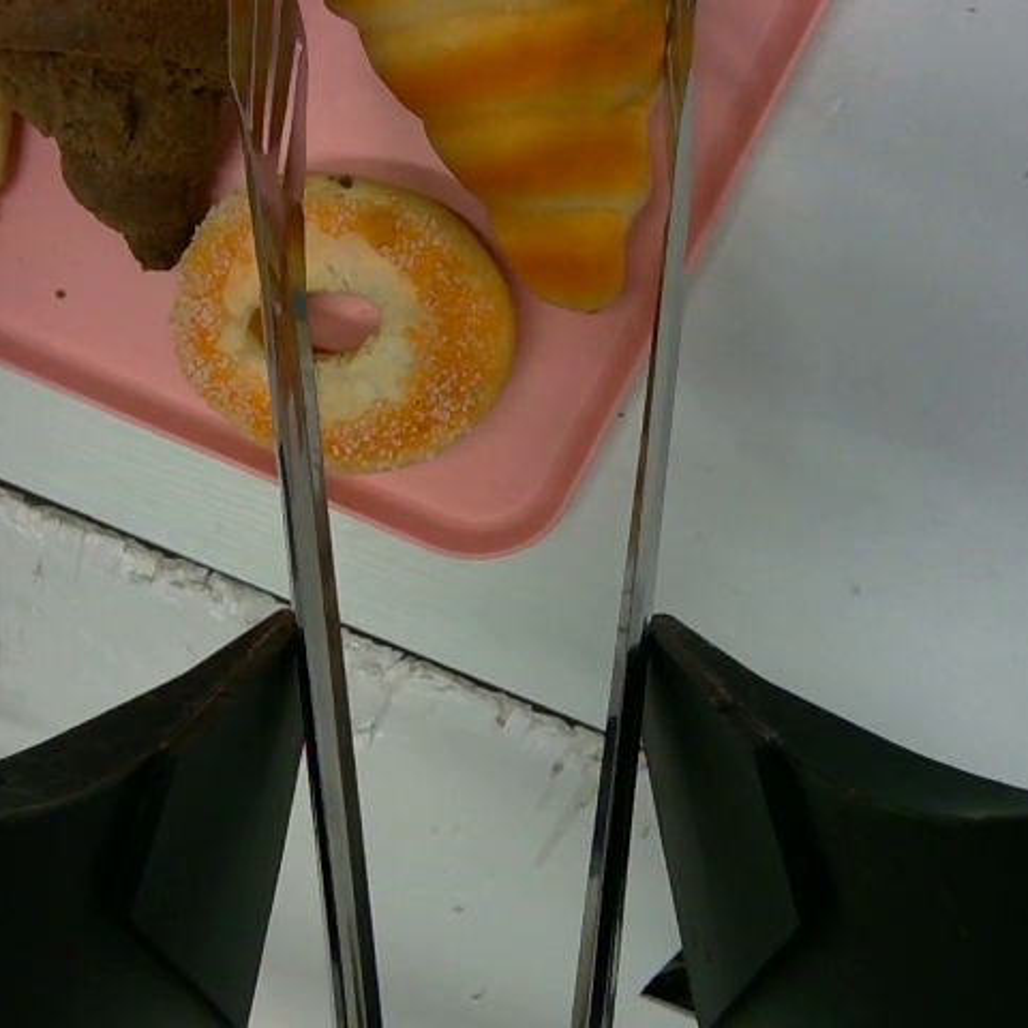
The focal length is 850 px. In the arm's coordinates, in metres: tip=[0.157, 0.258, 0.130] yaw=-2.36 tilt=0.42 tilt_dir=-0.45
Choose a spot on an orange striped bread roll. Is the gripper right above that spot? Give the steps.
Orange striped bread roll: at (532, 95)
Where the gripper would land: (537, 396)
Gap right in the image ≈ 0.003 m
Gap up in the image ≈ 0.085 m
Image right, in the arm's axes = (cos(yaw), sin(yaw)) = (cos(-2.36), sin(-2.36)) = (-0.710, -0.704)
Image up, in the arm's axes = (-sin(yaw), cos(yaw)) = (0.704, -0.710)
Move = gap right × image right + gap up × image up = 0.003 × (-0.710, -0.704) + 0.085 × (0.704, -0.710) = (0.058, -0.062) m
Goal = tip + move = (0.157, 0.258) + (0.058, -0.062) = (0.215, 0.196) m
Length of the move = √(0.058² + (-0.062)²) = 0.085 m
Lined up (within 0.02 m)? 0.085 ≥ 0.02, so no
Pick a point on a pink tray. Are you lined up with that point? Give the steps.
Pink tray: at (41, 290)
Where the gripper would land: (537, 396)
Gap right in the image ≈ -0.160 m
Gap up in the image ≈ 0.031 m
Image right, in the arm's axes = (cos(yaw), sin(yaw)) = (cos(-2.36), sin(-2.36)) = (-0.710, -0.704)
Image up, in the arm's axes = (-sin(yaw), cos(yaw)) = (0.704, -0.710)
Move = gap right × image right + gap up × image up = -0.160 × (-0.710, -0.704) + 0.031 × (0.704, -0.710) = (0.135, 0.091) m
Goal = tip + move = (0.157, 0.258) + (0.135, 0.091) = (0.292, 0.349) m
Length of the move = √(0.135² + 0.091²) = 0.163 m
Lined up (within 0.02 m)? 0.163 ≥ 0.02, so no
